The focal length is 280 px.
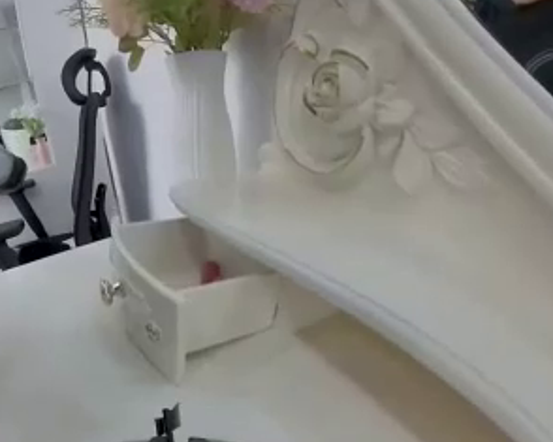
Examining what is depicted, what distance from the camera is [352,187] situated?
0.284 meters

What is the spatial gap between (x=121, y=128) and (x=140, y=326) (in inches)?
38.30

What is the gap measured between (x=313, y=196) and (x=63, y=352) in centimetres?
28.6

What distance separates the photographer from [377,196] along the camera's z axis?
0.875 ft

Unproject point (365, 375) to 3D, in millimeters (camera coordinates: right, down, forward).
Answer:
(78, 117, 212)

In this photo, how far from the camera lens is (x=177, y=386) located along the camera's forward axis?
17.2 centimetres

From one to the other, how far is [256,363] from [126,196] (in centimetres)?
112.5

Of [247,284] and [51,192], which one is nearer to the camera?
[247,284]

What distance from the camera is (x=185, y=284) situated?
299 mm

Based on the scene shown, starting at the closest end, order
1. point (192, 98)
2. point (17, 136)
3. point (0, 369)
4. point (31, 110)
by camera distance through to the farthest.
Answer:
point (0, 369)
point (192, 98)
point (31, 110)
point (17, 136)

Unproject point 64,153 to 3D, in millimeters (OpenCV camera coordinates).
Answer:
(-894, -362, 1059)

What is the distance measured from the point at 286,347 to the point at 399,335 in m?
0.118

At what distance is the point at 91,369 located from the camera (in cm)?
16.9

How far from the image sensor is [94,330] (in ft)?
0.687

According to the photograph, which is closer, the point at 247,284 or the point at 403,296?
the point at 403,296

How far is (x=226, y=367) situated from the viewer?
197 millimetres

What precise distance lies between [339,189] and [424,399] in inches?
7.75

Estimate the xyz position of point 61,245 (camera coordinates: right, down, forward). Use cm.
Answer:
(-86.6, 5.5, 94.8)

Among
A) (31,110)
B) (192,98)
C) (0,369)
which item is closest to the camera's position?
(0,369)

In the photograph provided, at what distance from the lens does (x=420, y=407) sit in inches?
7.48

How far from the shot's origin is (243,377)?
0.630 feet

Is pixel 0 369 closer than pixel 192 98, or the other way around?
pixel 0 369

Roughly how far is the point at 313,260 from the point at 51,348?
0.761 feet
